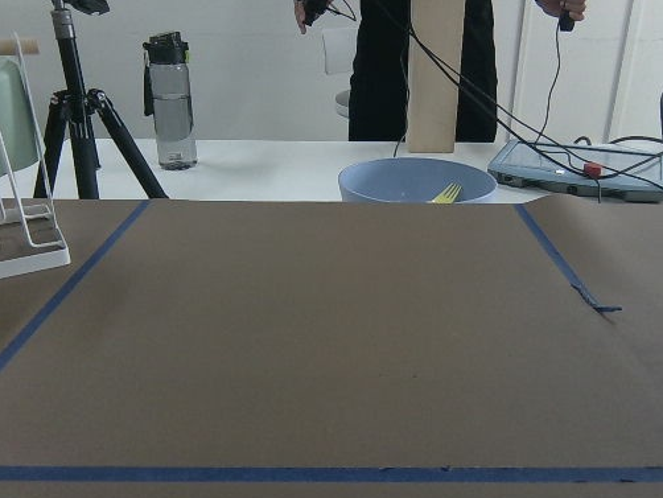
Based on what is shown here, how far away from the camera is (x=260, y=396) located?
35.9 centimetres

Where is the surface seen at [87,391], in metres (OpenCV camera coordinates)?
(-0.142, 0.083, 0.364)

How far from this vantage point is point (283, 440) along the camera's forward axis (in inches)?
12.77

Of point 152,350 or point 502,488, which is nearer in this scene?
point 502,488

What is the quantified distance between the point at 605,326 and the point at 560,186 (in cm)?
61.2

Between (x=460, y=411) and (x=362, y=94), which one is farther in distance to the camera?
(x=362, y=94)

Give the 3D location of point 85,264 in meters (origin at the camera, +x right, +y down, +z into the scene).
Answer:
(-0.205, 0.013, 0.522)

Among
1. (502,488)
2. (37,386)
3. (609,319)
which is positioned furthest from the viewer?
(609,319)

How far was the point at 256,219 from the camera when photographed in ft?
2.008

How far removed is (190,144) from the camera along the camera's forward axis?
1119 millimetres

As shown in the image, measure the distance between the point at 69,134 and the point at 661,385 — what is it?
0.751 m

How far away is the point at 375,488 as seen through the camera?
292 mm

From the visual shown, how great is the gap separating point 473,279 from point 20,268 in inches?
14.34

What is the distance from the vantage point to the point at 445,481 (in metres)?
0.296

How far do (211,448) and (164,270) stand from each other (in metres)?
0.222

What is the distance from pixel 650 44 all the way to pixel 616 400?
2463 millimetres

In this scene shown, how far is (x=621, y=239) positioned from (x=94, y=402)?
468 mm

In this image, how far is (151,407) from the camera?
1.152ft

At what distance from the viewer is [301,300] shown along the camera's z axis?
46.3 cm

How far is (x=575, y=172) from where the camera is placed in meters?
0.993

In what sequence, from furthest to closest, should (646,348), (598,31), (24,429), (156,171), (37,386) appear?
1. (598,31)
2. (156,171)
3. (646,348)
4. (37,386)
5. (24,429)

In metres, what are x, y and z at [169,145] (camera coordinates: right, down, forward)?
(-0.285, -0.182, 1.099)

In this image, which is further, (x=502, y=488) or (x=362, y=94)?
(x=362, y=94)
